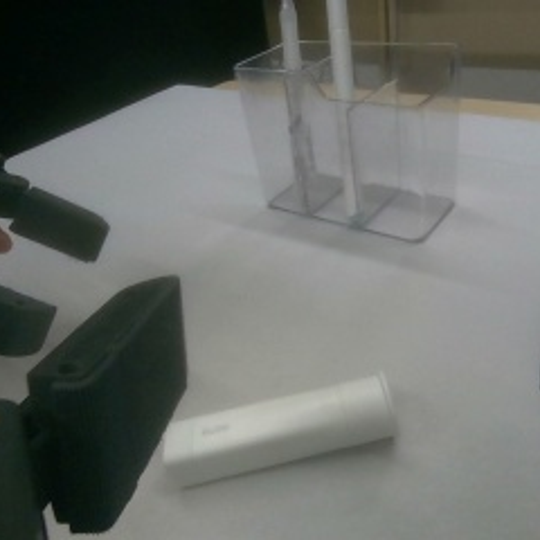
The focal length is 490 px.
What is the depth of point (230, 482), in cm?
19.1
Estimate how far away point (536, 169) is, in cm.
35.6
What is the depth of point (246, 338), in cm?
25.6
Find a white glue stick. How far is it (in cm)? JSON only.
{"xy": [257, 435], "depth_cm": 18.1}
